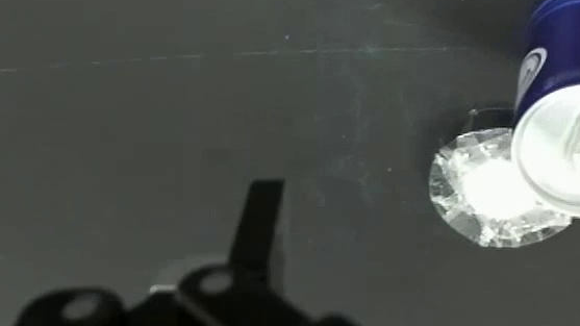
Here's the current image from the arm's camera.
Is the spot at pixel <237, 275> farther from the camera than the spot at pixel <61, 31>? True or false?
false
Find the depth of the spot at pixel <143, 45>. Round it. Spell it out.
forty-one centimetres
Which is the more faraway one, the spot at pixel <425, 25> or the spot at pixel <56, 163>?
the spot at pixel <56, 163>
is the spot at pixel <168, 69> further away than 80 centimetres from cam
True or false?
false
how far away is the spot at pixel <168, 69> from the spot at pixel <237, 275>
Round it. Spell it out.
thirty-one centimetres
the depth at the spot at pixel <137, 156>? Round it. Spell it out.
forty-six centimetres
